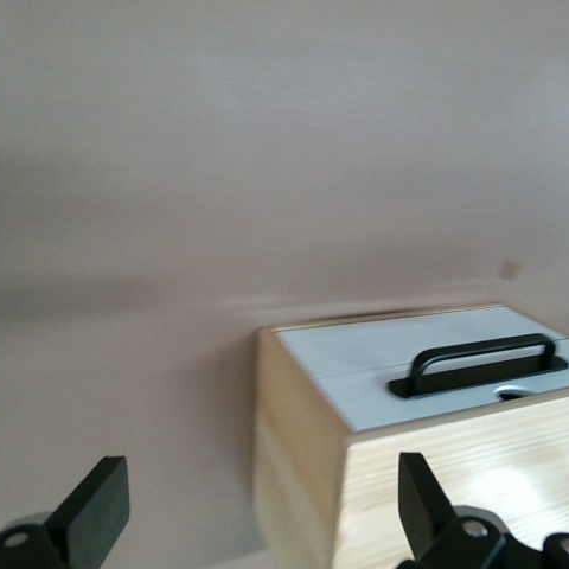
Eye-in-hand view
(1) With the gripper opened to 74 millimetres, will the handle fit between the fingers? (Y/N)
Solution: Y
